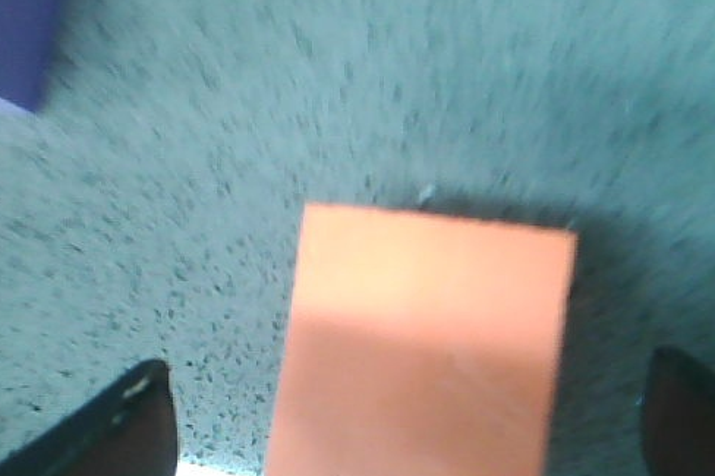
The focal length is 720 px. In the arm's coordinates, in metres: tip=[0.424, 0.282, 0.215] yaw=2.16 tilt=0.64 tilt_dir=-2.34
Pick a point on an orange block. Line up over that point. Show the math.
Orange block: pixel (416, 388)
Spot straight below the gripper: (451, 407)
Offset right in the image ≈ -0.007 m
Offset up in the image ≈ 0.004 m
Image right, in the arm's axes = (cos(yaw), sin(yaw)) = (cos(2.16), sin(2.16)) = (-0.556, 0.831)
Image up, in the arm's axes = (-sin(yaw), cos(yaw)) = (-0.831, -0.556)
Move = offset right * image right + offset up * image up = -0.007 * (-0.556, 0.831) + 0.004 * (-0.831, -0.556) = (0.001, -0.008) m
Target = tip + move = (0.424, 0.282) + (0.001, -0.008) = (0.425, 0.274) m
Length of the move = sqrt(0.001^2 + (-0.008)^2) = 0.008 m
Lined up before moving (within 0.02 m)? 0.008 < 0.02, so yes
